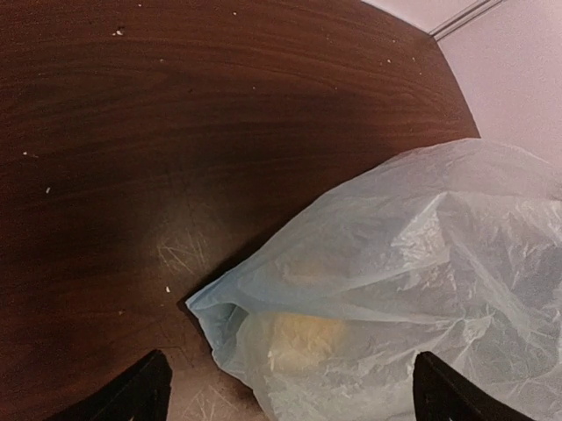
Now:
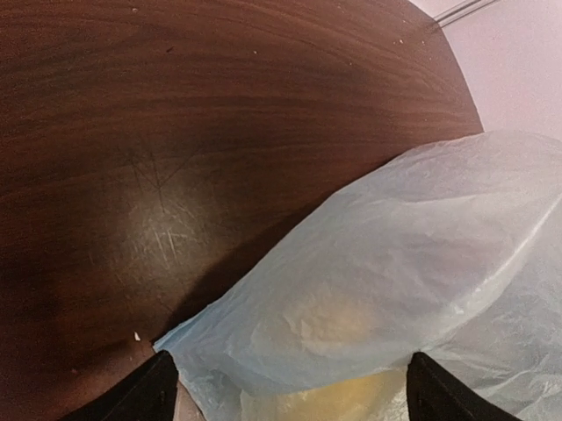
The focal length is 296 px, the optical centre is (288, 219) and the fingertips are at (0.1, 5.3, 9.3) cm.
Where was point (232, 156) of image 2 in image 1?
[238, 167]
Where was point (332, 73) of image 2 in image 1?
[319, 98]
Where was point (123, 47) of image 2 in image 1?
[155, 90]
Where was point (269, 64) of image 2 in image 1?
[265, 96]
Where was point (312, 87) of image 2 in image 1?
[301, 111]
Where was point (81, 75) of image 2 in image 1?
[126, 111]
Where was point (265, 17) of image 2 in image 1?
[262, 58]
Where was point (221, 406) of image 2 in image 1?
[224, 346]
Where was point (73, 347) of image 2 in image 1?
[125, 300]
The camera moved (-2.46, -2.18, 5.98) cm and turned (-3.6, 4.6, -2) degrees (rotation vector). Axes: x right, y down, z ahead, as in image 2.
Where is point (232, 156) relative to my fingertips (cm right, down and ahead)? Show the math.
Same point in image 1: (238, 167)
Lens distortion: small
Without the rotation = (238, 167) rotated by (3.6, -4.6, 2) degrees = (215, 144)
Disparity in x = 215 - 232 = -17 px
Pixels from centre = 215 - 288 = -73 px
Depth = (focal length * move right - pixels from centre * move ahead) / disparity = (296 * (-2.46) - (-73) * 5.98) / (-17) = (-728.16 - (-436.54)) / (-17) = -291.62 / (-17) = 17.2 cm
Right of the camera = (x - centre x) * depth / focal length = (232 - 288) * 17.2 / 296 = -3.3 cm
Down from the camera = (y - centre y) * depth / focal length = (156 - 219) * 17.2 / 296 = -3.7 cm
Offset = (right, down, depth) - fingertips = (-3.3, -3.7, 17.2) - (0.1, 5.3, 9.3) = (-3.4, -9.0, 7.9) cm
Between the fingers? no
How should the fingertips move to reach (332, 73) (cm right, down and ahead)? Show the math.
Same point in image 1: (319, 98)
Lens distortion: large, but it mostly cancels out here
Without the rotation = (319, 98) rotated by (3.6, -4.6, 2) degrees = (300, 77)
Disparity in x = 300 - 332 = -32 px
Pixels from centre = 300 - 288 = 12 px
Depth = (focal length * move right - pixels from centre * move ahead) / disparity = (296 * (-2.46) - 12 * 5.98) / (-32) = (-728.16 - 71.76) / (-32) = -799.92 / (-32) = 25.0 cm
Right of the camera ~ 4.1 cm
Down from the camera ~ -13.6 cm
Offset = (right, down, depth) - fingertips = (4.1, -13.6, 25.0) - (0.1, 5.3, 9.3) = (4.0, -18.9, 15.7) cm
Between the fingers? no
